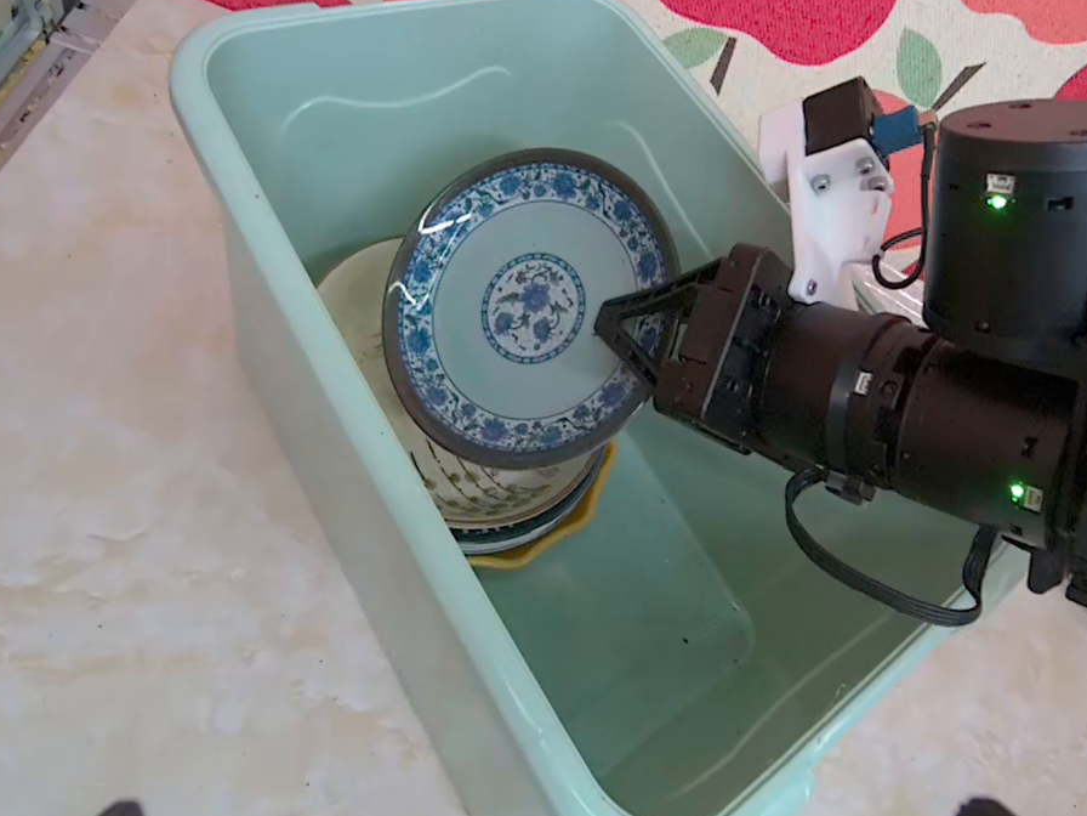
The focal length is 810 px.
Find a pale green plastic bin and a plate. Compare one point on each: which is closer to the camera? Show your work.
Pale green plastic bin: pixel (639, 683), depth: about 45.7 cm
Plate: pixel (542, 232), depth: about 40.7 cm
Depths: 40.7 < 45.7
Closer: plate
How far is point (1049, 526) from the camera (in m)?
0.243
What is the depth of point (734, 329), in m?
0.296
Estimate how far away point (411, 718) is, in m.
0.412
